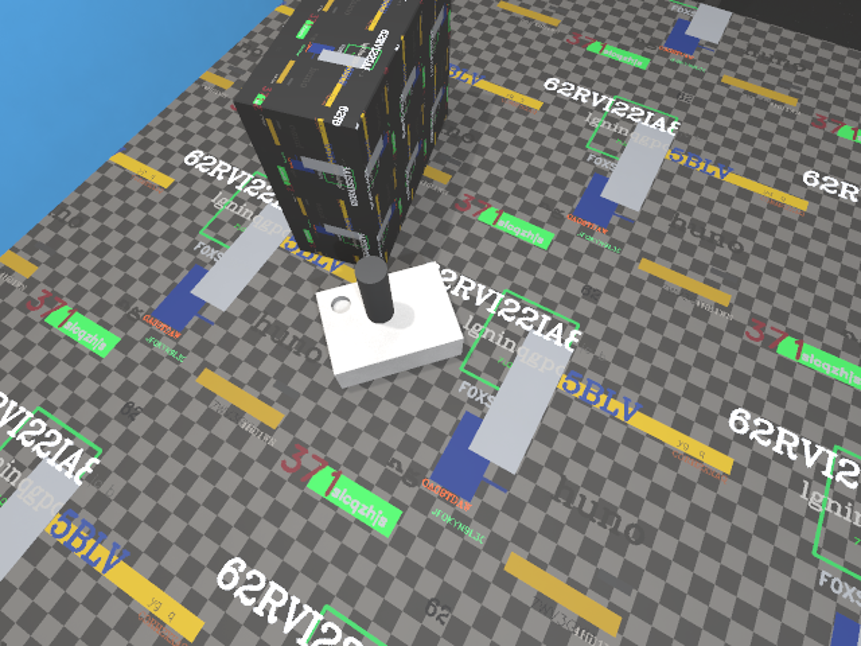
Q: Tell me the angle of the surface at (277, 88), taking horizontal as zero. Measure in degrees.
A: 0 degrees.
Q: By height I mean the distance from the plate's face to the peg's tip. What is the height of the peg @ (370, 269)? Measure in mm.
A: 51 mm.
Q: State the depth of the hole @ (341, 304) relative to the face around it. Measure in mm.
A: 6 mm.
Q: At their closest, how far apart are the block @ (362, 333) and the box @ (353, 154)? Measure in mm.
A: 19 mm.
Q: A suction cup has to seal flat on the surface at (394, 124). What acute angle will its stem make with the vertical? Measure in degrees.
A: 90 degrees.
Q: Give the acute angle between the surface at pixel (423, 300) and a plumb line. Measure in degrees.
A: 90 degrees.
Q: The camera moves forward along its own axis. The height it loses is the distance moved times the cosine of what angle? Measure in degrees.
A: 25 degrees.
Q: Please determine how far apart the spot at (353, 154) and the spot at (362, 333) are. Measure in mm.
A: 107 mm.
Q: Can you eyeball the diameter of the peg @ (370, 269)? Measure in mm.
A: 18 mm.
